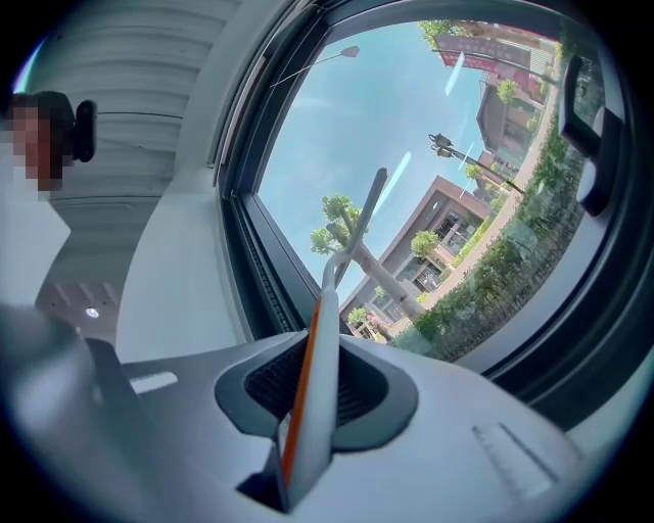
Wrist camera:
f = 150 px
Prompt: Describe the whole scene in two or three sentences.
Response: A wide, round-edged view shows a gripper in front of a dark-framed window, with a long thin grey and orange object upright near the middle. Outside the window are trees, a hedge, buildings and a blue sky. On the left, part of a person with a blurred face is visible beneath a pale, ridged ceiling.

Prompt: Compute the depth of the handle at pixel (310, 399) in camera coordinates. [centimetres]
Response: 5.7

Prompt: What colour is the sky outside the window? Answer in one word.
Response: Blue

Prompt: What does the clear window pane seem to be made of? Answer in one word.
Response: Glass

